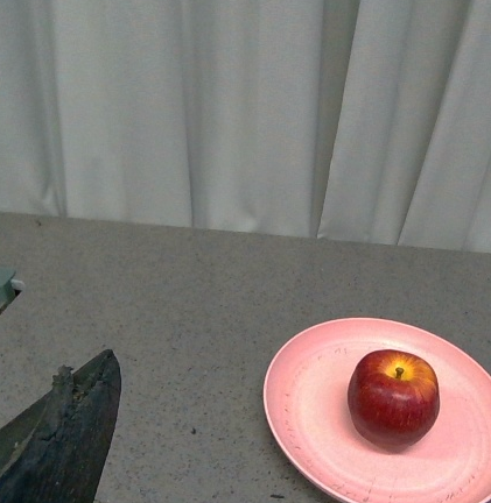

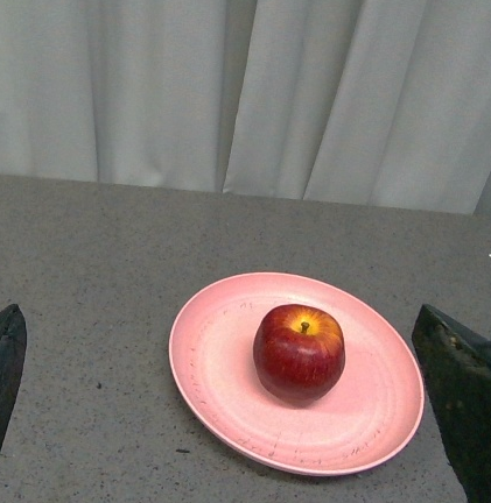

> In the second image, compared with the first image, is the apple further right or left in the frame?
Left.
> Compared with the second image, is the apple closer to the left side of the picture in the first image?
No.
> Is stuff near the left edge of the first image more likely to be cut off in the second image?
Yes.
